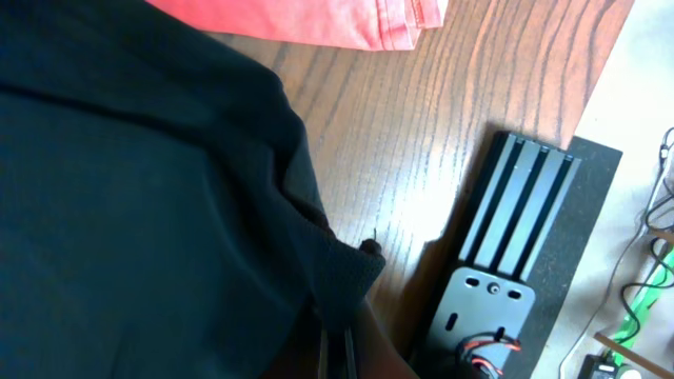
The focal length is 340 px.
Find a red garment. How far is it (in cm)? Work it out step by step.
Position in the image: (354, 24)
Endpoints: (192, 25), (440, 25)
Apparent size = 440 − 192 = 248 px
Physical size ≈ 17.4 cm
Depth = focal length × physical size ÷ apparent size = 340 × 17.4 ÷ 248 = 23.9 cm
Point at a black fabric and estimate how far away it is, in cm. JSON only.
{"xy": [166, 258], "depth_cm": 27.0}
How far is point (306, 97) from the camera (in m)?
0.251
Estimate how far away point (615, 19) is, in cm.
24.7
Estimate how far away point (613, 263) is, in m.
1.182
